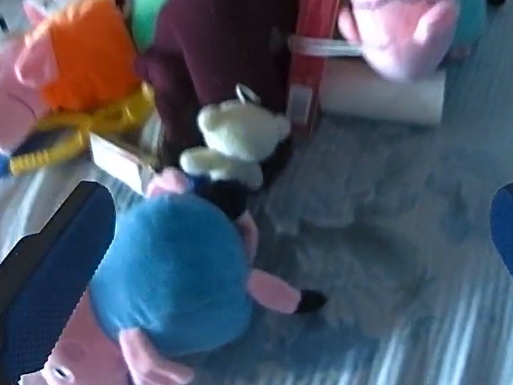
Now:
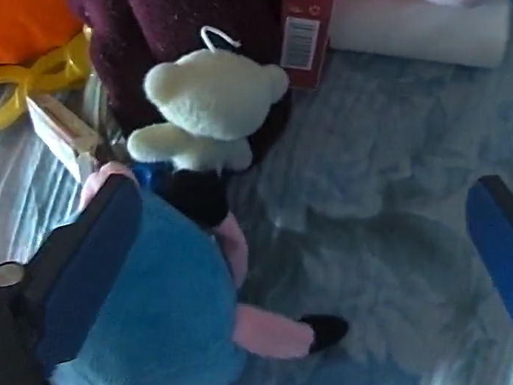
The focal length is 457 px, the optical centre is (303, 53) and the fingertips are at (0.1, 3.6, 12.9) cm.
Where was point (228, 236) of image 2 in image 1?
[245, 225]
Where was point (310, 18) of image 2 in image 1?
[306, 87]
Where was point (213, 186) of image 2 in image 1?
[238, 192]
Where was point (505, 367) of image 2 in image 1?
[444, 338]
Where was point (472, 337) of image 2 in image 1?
[417, 313]
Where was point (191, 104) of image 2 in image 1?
[227, 133]
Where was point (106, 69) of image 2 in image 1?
[166, 111]
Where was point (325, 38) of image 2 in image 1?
[316, 101]
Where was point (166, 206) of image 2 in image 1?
[207, 199]
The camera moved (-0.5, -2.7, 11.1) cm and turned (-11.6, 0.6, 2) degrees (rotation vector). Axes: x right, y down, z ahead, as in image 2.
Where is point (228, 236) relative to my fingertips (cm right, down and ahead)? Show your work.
Match in image 1: (245, 225)
Lens distortion: large, but it has little effect on this depth
Corrected for the turn = (245, 225) rotated by (11.6, -0.6, -2) degrees = (247, 128)
Disparity in y = 128 - 236 = -108 px
Pixels from centre = 128 - 53 = 75 px
Depth = (focal length * move down - pixels from centre * move ahead) / disparity = (457 * (-2.7) - 75 * 11.1) / (-108) = (-1233.9 - 832.5) / (-108) = -2066.4 / (-108) = 19.1 cm
Right of the camera ~ -3.4 cm
Down from the camera ~ 8.2 cm
From the fingertips = (right, down, depth) - fingertips = (-3.4, 8.2, 19.1) - (0.1, 3.6, 12.9) = (-3.5, 4.6, 6.2) cm
Is that point where the fingertips would close? no
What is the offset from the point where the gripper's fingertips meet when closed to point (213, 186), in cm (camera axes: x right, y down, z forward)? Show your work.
Match in image 1: (238, 192)
Lens distortion: small
Corrected for the turn = (238, 192) rotated by (11.6, -0.6, -2) degrees = (239, 98)
Disparity in y = 98 - 186 = -88 px
Pixels from centre = 98 - 53 = 45 px
Depth = (focal length * move down - pixels from centre * move ahead) / disparity = (457 * (-2.7) - 45 * 11.1) / (-88) = (-1233.9 - 499.5) / (-88) = -1733.4 / (-88) = 19.7 cm
Right of the camera ~ -4.0 cm
Down from the camera ~ 6.0 cm
From the fingertips = (right, down, depth) - fingertips = (-4.0, 6.0, 19.7) - (0.1, 3.6, 12.9) = (-4.1, 2.4, 6.8) cm
Is that point where the fingertips would close? no
